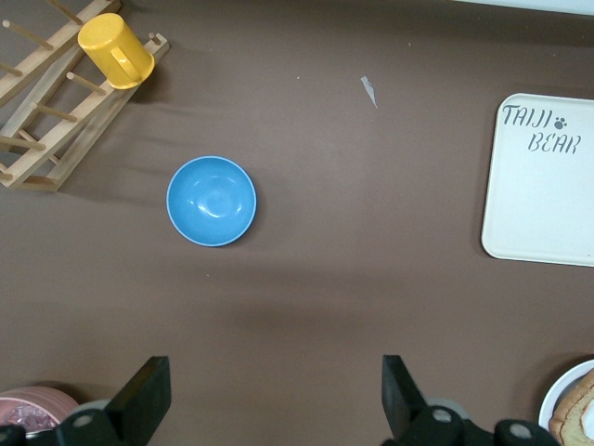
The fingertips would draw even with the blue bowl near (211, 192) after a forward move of 413 millimetres.
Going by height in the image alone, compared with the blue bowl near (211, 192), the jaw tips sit lower.
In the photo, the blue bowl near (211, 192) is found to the left of the gripper.
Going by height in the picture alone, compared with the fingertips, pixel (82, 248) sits higher.
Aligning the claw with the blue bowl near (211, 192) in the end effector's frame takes 131 millimetres to the left and 81 millimetres up.
